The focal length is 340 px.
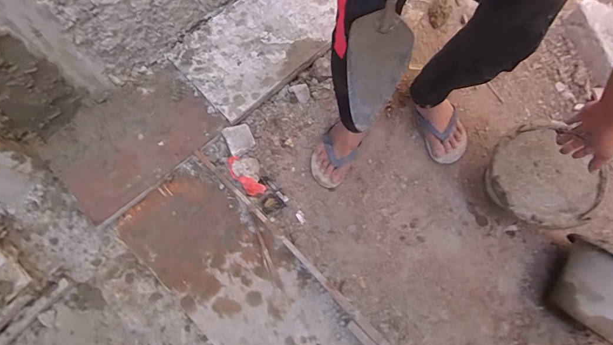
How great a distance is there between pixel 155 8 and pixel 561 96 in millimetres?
1167

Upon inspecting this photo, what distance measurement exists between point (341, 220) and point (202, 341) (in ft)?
1.503

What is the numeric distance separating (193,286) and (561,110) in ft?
3.713

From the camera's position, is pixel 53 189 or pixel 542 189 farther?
pixel 53 189

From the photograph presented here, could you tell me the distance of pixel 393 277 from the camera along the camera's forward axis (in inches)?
33.94

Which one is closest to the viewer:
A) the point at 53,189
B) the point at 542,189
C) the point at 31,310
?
the point at 542,189

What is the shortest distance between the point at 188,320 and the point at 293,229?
34.0 cm

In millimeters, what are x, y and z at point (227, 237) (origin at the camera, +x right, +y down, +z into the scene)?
(-206, 170, 892)

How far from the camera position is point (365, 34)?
47.5 centimetres

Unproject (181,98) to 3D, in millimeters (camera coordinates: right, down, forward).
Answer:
(-358, -211, 991)

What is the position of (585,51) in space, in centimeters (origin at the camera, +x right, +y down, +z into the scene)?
(83.4, -36.1, 99.5)

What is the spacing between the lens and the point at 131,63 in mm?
979

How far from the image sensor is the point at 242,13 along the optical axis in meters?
1.044

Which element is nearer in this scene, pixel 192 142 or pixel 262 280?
pixel 262 280

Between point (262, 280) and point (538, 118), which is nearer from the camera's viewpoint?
point (262, 280)

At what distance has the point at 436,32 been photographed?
1.054 meters

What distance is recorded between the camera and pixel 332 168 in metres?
0.932

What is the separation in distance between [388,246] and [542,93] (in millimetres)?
659

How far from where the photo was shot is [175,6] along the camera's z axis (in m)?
0.942

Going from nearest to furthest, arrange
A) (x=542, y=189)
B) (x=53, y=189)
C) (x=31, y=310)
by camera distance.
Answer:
(x=542, y=189) < (x=31, y=310) < (x=53, y=189)

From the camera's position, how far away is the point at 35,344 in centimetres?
85.7

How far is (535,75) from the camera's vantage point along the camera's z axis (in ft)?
3.325

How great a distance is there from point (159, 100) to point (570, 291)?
1.144m
